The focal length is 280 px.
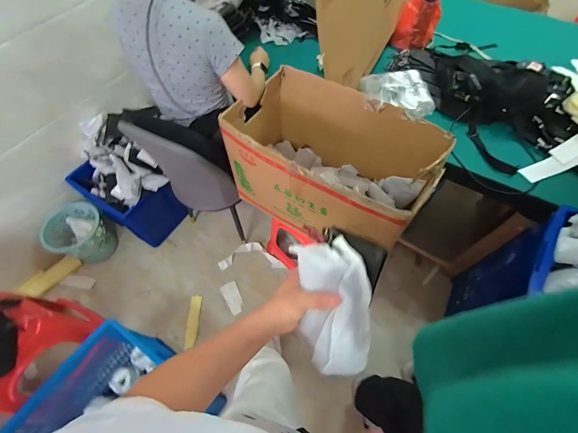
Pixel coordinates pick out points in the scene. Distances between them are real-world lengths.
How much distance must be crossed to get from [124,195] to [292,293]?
45.25 inches

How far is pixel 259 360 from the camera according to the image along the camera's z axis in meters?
0.83

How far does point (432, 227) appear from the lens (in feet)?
6.38

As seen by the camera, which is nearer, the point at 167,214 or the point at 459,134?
the point at 459,134

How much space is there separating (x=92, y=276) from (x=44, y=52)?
99.2 cm

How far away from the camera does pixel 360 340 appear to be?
1.228 ft

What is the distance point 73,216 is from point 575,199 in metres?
2.04

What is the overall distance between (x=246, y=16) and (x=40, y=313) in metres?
1.47

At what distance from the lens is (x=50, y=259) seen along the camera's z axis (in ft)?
4.66

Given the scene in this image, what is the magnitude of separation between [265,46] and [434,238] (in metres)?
1.58

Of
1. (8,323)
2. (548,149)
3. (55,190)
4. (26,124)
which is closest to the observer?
(8,323)

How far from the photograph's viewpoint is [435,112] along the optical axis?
3.508ft

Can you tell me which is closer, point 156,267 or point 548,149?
point 548,149

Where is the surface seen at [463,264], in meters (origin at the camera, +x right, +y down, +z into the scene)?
(0.806, 0.222, 1.307)

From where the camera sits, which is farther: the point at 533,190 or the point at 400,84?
the point at 400,84

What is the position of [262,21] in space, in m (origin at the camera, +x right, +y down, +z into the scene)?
(-0.123, -0.920, 1.340)

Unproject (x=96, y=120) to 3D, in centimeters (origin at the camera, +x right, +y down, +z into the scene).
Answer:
(-87.7, -43.9, 129.3)

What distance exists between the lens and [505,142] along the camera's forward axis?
3.246ft

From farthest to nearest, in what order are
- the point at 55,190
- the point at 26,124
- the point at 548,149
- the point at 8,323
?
the point at 55,190 > the point at 26,124 > the point at 548,149 > the point at 8,323

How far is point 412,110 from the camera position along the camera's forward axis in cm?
100.2

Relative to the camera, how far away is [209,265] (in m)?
1.50

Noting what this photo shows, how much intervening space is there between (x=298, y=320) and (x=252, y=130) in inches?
30.04

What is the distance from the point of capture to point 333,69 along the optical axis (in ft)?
3.10
